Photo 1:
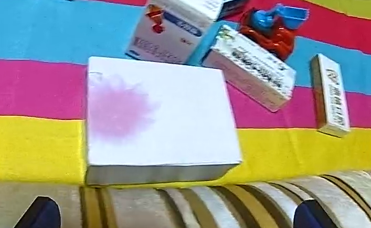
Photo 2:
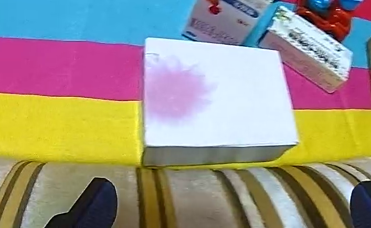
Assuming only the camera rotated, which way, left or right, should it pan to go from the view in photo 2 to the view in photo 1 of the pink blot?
Right
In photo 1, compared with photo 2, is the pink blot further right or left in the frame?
Left
